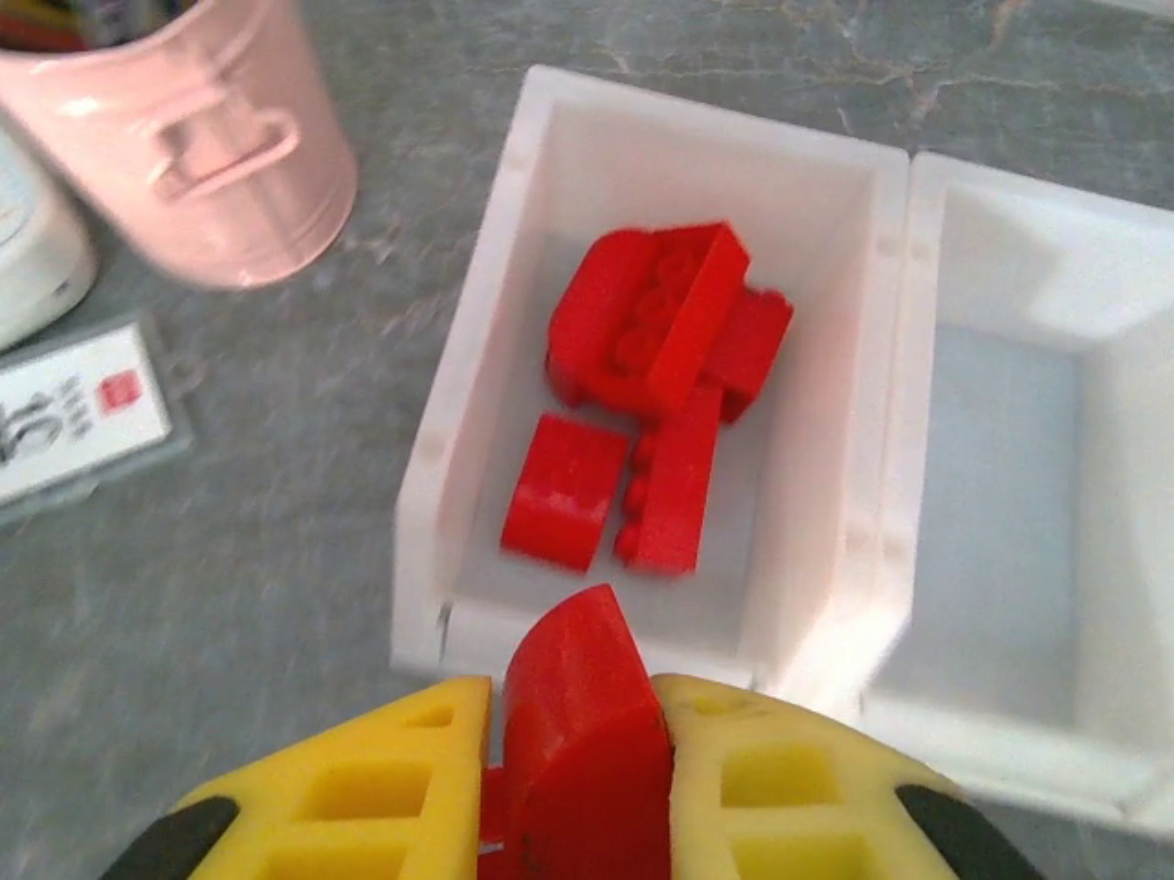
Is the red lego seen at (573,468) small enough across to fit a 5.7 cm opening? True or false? True.
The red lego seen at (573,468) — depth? Roughly 242 mm.
